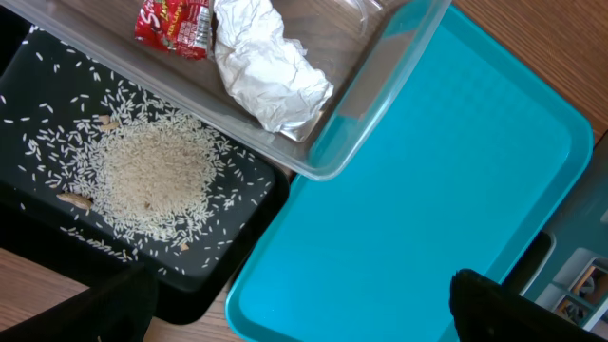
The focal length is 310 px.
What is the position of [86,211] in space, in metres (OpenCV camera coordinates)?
(-0.211, 0.038, 0.294)

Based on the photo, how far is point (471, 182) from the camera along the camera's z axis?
365 millimetres

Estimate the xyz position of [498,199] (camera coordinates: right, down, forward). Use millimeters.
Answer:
(237, 34, 377)

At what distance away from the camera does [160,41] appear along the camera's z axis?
0.849 ft

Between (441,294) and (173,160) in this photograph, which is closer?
(173,160)

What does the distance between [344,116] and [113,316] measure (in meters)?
0.23

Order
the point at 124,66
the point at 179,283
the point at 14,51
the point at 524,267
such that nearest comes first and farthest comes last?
the point at 124,66, the point at 14,51, the point at 179,283, the point at 524,267

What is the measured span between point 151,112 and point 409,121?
0.853ft

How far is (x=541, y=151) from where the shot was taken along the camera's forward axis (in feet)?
1.22

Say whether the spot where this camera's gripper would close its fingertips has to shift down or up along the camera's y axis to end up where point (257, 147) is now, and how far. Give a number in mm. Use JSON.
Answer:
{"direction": "up", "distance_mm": 52}

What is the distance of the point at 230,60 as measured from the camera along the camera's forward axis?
0.25 metres

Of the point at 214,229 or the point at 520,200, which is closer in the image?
the point at 214,229

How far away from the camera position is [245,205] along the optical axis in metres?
0.32

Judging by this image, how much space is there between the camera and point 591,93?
0.37 m

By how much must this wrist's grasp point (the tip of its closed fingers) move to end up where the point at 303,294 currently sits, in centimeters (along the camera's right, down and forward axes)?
(-0.2, 10.8, 26.4)

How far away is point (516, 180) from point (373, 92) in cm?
25.7

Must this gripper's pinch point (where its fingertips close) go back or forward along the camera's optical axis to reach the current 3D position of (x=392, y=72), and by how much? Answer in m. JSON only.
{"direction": "forward", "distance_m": 0.129}

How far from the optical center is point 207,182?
30.8 centimetres

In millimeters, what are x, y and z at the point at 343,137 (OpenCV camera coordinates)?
(31, -28, 252)

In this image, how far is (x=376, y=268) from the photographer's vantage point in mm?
369

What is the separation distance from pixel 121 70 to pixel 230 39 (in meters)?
0.09

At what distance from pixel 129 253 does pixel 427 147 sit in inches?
13.20

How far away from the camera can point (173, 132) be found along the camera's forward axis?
291 millimetres

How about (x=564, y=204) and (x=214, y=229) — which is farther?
(x=564, y=204)

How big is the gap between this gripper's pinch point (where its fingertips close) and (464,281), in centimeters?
4.7

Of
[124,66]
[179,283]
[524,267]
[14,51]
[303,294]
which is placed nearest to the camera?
[124,66]

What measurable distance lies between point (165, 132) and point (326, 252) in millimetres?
211
